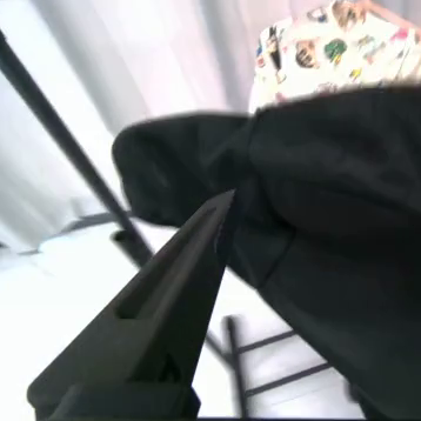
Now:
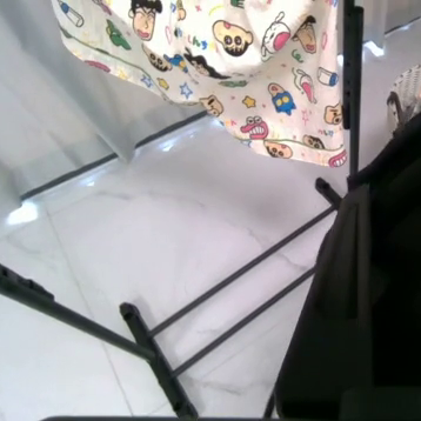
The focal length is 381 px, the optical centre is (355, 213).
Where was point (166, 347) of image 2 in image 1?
[247, 367]
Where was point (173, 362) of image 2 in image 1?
[248, 383]
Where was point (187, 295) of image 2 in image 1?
[278, 327]
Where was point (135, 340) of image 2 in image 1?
[229, 350]
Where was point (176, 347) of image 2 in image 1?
[256, 370]
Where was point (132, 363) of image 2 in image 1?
[218, 370]
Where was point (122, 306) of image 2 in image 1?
[226, 318]
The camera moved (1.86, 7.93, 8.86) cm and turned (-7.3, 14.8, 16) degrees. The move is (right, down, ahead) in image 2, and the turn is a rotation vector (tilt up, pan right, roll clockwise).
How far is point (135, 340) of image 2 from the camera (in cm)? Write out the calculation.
Same point in image 1: (229, 350)
Lens distortion: small
With the camera's turn undone = (229, 350) rotated by (7.3, -14.8, -16) degrees = (159, 355)
Parallax in x = 159 − 135 = 24 px
Pixels from centre = 159 − 355 = -196 px
Depth = (focal length × move right − pixels from centre × move ahead) ÷ parallax = (381 × 1.86 − (-196) × 8.86) ÷ 24 = (708.66 − (-1736.56)) ÷ 24 = 2445.22 ÷ 24 = 101.9 cm
